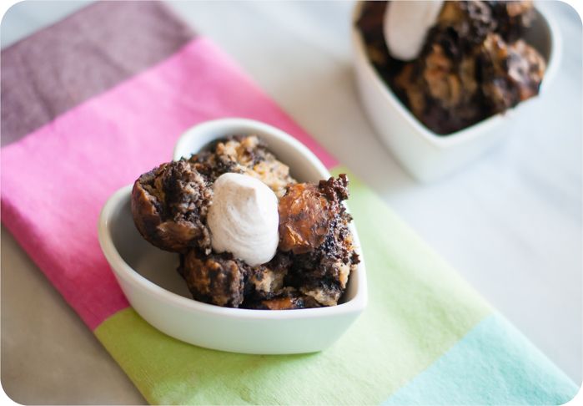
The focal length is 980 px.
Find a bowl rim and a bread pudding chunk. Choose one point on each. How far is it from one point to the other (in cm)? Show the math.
Bowl rim: pixel (210, 308), depth ≈ 36.7 cm
Bread pudding chunk: pixel (173, 207), depth ≈ 36.7 cm
Offset in the image plane ≈ 4.0 cm
Depth offset = 36.7 − 36.7 = 0.0 cm
Distance = √(offset in the image plane² + depth offset²) = √(4.0² + 0.0²) = 4.0 cm
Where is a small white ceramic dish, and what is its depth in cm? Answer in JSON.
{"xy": [208, 319], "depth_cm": 37.4}
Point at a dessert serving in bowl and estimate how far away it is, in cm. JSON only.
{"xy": [239, 244], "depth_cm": 36.5}
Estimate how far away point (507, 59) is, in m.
0.453
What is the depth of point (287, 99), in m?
0.514
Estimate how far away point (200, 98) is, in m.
0.491
